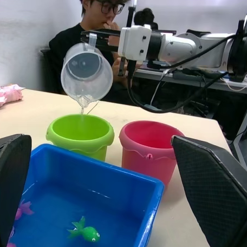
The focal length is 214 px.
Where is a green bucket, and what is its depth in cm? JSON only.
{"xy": [79, 136], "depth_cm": 43.2}
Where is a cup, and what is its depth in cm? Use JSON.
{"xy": [85, 70], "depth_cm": 42.1}
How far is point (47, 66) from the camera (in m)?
1.065
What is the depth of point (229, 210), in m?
0.063
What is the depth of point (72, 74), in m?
0.431
